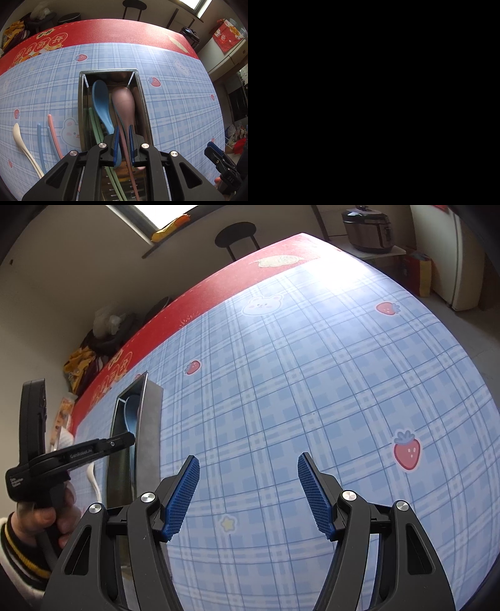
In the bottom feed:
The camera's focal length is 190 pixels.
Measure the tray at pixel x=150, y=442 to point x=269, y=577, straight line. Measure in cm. roughly 19.8 cm
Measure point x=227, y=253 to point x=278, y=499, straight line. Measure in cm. roughly 122.9 cm
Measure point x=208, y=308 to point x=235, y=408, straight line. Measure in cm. roughly 24.0 cm
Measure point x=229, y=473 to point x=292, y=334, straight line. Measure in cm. roughly 16.1 cm
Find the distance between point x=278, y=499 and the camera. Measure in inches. roughly 5.6 in
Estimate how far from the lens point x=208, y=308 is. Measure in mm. roughly 325 mm
